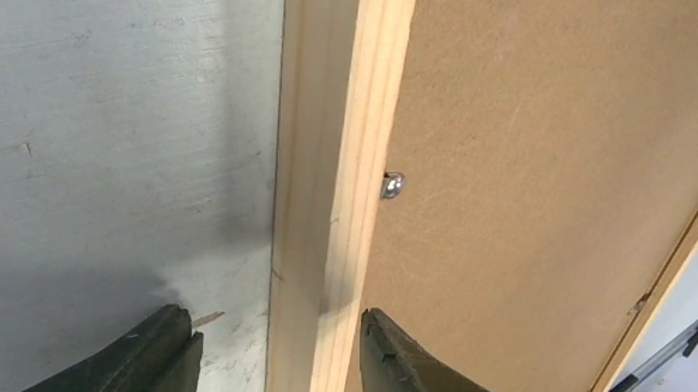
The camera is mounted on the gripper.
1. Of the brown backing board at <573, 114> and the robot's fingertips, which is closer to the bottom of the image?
the robot's fingertips
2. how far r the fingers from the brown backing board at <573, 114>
13.7 centimetres
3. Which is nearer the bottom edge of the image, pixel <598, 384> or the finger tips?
pixel <598, 384>
